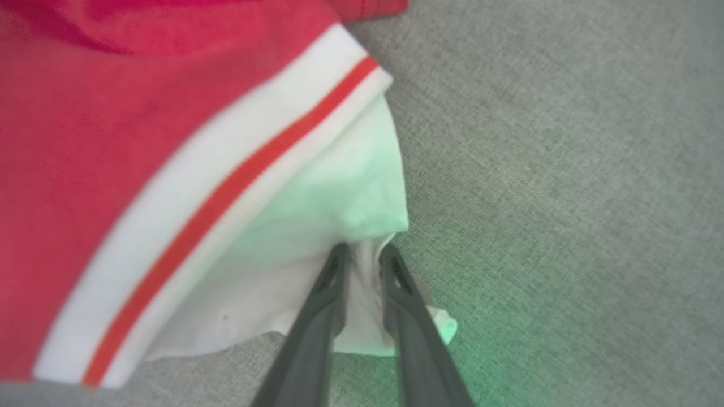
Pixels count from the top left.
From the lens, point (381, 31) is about 99 millimeters away.
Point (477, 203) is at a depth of 98 millimeters.
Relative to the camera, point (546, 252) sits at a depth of 99 millimeters.
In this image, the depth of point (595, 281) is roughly 100 millimeters.
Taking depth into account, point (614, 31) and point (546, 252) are 92 millimeters apart.
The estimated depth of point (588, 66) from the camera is 103 millimeters.
